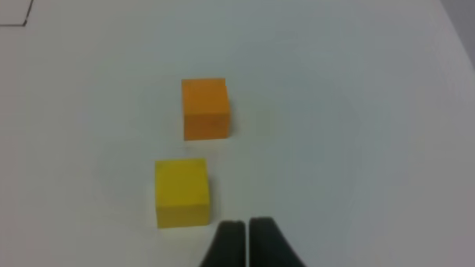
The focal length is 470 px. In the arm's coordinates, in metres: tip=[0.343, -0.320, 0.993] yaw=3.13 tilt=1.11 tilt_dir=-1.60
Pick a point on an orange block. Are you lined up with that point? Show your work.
Orange block: pixel (205, 100)
Spot straight below the gripper: below the image
Offset right in the image: about -0.006 m
Offset up in the image: about 0.231 m
Image right, in the arm's axes = (cos(yaw), sin(yaw)) = (cos(3.13), sin(3.13)) = (-1.000, 0.012)
Image up, in the arm's axes = (-sin(yaw), cos(yaw)) = (-0.012, -1.000)
Move = offset right * image right + offset up * image up = -0.006 * (-1.000, 0.012) + 0.231 * (-0.012, -1.000) = (0.003, -0.231) m
Goal = tip + move = (0.343, -0.320) + (0.003, -0.231) = (0.346, -0.551) m
Distance to move = sqrt(0.003^2 + (-0.231)^2) = 0.231 m
Lined up (within 0.02 m)? 0.231 >= 0.02, so no
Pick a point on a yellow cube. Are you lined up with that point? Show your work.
Yellow cube: pixel (182, 191)
Spot straight below the gripper: below the image
Offset right in the image: about -0.022 m
Offset up in the image: about 0.140 m
Image right, in the arm's axes = (cos(yaw), sin(yaw)) = (cos(3.13), sin(3.13)) = (-1.000, 0.012)
Image up, in the arm's axes = (-sin(yaw), cos(yaw)) = (-0.012, -1.000)
Move = offset right * image right + offset up * image up = -0.022 * (-1.000, 0.012) + 0.140 * (-0.012, -1.000) = (0.020, -0.140) m
Goal = tip + move = (0.343, -0.320) + (0.020, -0.140) = (0.363, -0.460) m
Distance to move = sqrt(0.020^2 + (-0.140)^2) = 0.141 m
Lined up (within 0.02 m)? 0.141 >= 0.02, so no
